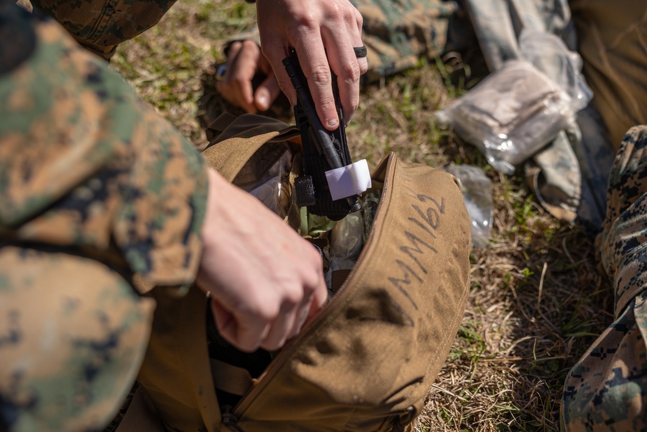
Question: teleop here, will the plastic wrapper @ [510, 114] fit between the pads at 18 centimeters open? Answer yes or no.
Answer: yes

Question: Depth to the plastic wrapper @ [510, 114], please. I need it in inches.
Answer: 37.9 inches from the camera.

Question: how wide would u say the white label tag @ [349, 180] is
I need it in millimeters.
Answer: My estimate is 27 millimeters.

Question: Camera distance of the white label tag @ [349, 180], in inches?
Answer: Somewhere near 26.0 inches.

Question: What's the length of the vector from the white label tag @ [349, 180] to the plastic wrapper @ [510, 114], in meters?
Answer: Somewhere around 0.388 meters.

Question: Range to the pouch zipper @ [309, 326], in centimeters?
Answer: Around 58.5 centimeters.

